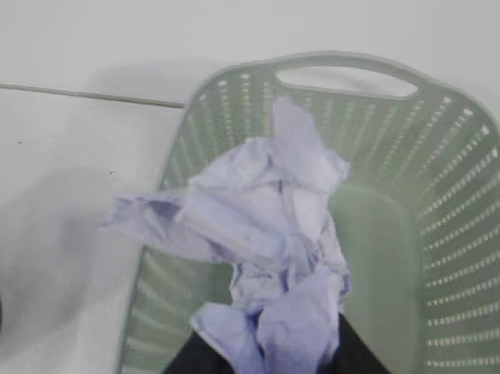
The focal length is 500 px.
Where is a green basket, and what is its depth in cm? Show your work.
Location: (425, 207)
Opposite edges: (353, 289), (492, 119)
Span in the image = √((492 - 353)² + (289 - 119)²) = 220 px
Real span ≈ 11.7 cm
Distance = focal length × real span / span in the image = 500 × 11.7 / 220 = 26.6 cm
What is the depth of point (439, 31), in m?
0.35
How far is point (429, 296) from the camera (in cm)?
27.9
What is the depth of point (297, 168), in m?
0.10
